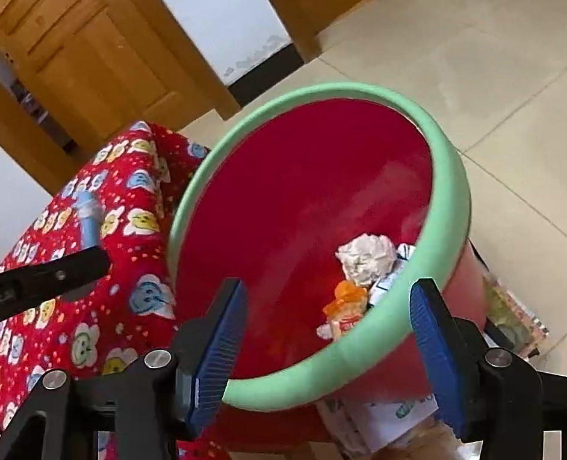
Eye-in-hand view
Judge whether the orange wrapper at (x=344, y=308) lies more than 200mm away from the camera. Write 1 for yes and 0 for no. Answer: 1
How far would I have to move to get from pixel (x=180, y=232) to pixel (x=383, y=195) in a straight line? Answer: Pixel (x=180, y=232) and pixel (x=383, y=195) sit about 203mm from each other.
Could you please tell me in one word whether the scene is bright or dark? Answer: Bright
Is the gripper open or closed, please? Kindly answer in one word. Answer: Open
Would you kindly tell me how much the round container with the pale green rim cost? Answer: I'm sorry, but the photo can't show how much the container cost.
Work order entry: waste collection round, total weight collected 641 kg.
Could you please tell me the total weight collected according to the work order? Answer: The total weight collected is 641 kg.
